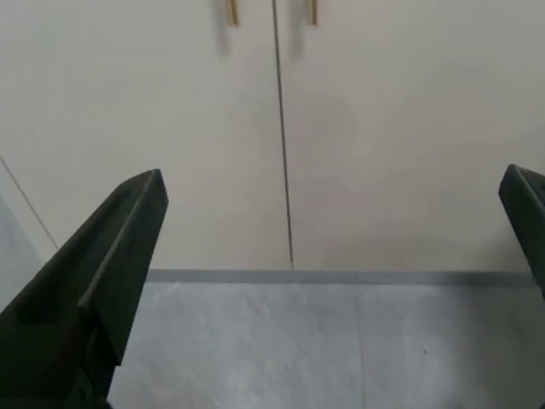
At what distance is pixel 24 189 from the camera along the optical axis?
2.377ft

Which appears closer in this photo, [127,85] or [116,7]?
[116,7]

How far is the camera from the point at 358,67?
54.3 centimetres

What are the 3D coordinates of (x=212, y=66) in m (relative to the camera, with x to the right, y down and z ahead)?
(-0.072, -0.168, 0.556)

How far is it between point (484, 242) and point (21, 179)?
2.465ft

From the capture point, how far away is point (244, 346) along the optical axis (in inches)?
34.34

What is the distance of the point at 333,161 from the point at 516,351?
0.515 meters

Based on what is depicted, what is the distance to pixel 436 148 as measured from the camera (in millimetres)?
620

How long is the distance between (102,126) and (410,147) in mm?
423

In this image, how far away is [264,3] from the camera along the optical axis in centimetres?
49.8

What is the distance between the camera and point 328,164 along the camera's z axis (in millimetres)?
656

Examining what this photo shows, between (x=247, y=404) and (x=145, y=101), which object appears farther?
(x=247, y=404)

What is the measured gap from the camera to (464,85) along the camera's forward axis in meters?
0.548

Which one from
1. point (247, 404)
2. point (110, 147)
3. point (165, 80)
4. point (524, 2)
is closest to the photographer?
point (524, 2)

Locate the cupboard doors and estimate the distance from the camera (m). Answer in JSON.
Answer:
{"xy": [416, 113], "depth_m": 0.584}

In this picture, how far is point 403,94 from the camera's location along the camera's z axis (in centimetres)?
56.3

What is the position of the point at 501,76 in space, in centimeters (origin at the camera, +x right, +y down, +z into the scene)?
(28.0, -15.7, 53.5)

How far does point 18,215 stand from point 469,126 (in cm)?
71.2
